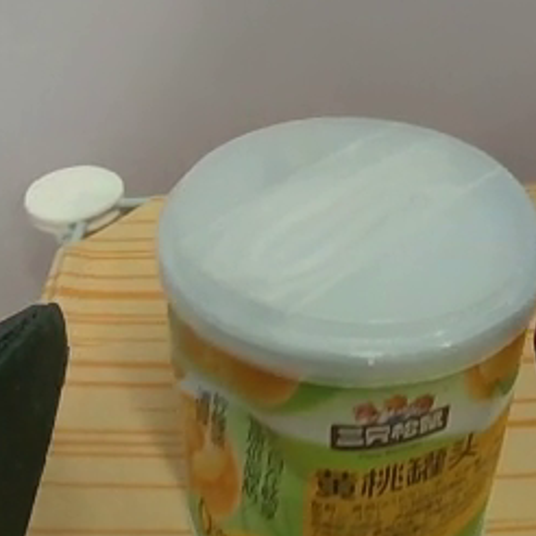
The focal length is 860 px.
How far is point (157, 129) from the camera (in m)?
0.371
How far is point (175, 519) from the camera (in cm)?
20.3
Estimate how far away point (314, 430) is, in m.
0.150
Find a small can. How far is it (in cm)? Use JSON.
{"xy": [354, 262], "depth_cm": 15.2}
